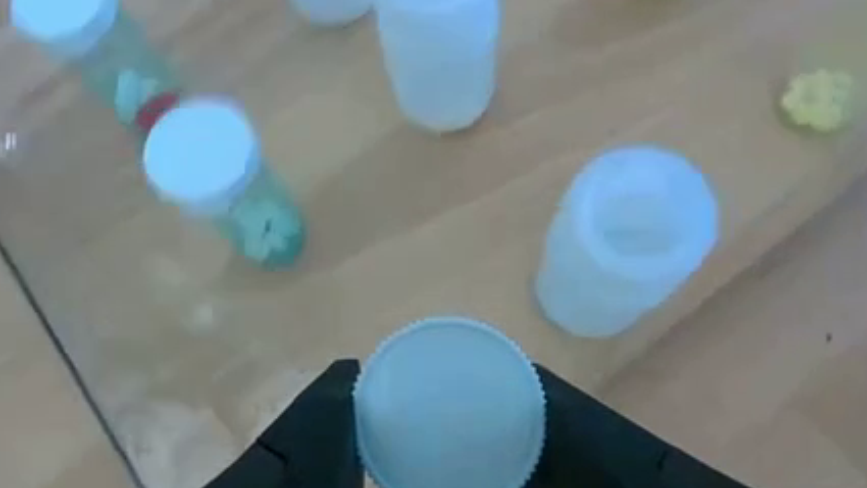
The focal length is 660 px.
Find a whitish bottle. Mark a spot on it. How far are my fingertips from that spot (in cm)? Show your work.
Where the fingertips would meet: at (442, 400), depth ~ 11.0 cm
Whitish bottle: at (449, 419), depth ~ 8.8 cm
Ahead = object depth - fingertip depth = 8.8 - 11.0 = -2.2 cm
Right of the fingertips ~ -0.1 cm
Down from the fingertips ~ -0.1 cm
Total distance = sqrt(ahead**2 + right**2 + down**2) = sqrt((-2.2)**2 + (-0.1)**2 + (-0.1)**2) = 2.2 cm
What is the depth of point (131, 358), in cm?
20.7
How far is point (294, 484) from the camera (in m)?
0.07
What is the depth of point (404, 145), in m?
0.21
